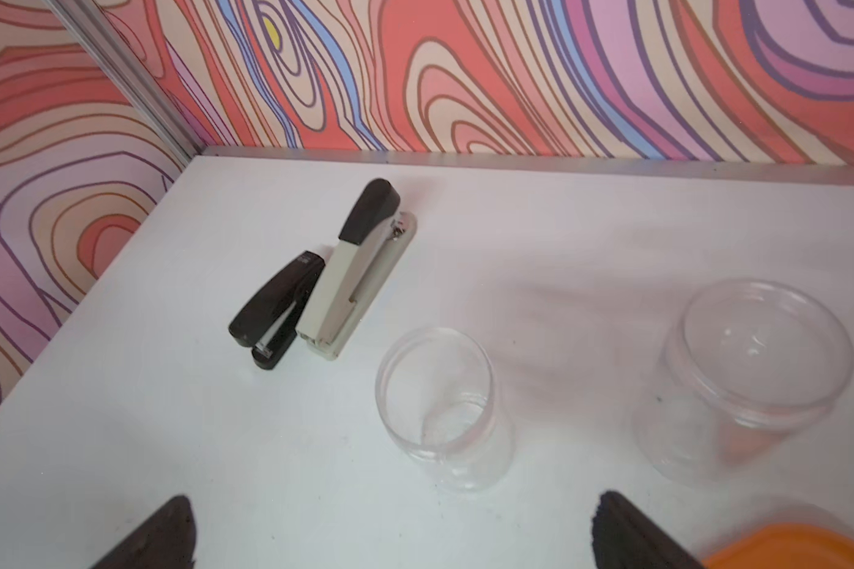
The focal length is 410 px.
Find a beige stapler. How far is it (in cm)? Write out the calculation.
Pixel: (378, 230)
Edges: (307, 343), (399, 196)
Span in the image = √((399 - 307)² + (343 - 196)²) = 173 px
Physical span ≈ 14.5 cm
Depth = focal length × physical span / span in the image = 410 × 14.5 / 173 = 34.4 cm
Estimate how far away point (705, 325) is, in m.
0.167
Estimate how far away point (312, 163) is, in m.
0.524
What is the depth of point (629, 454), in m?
0.251
